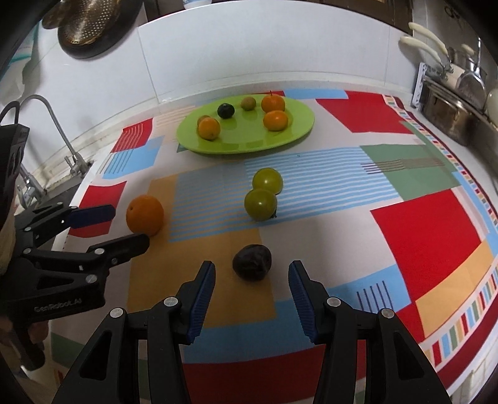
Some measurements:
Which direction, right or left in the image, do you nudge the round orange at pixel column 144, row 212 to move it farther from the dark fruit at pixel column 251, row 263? Left
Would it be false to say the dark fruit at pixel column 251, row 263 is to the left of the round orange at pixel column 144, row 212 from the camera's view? Yes
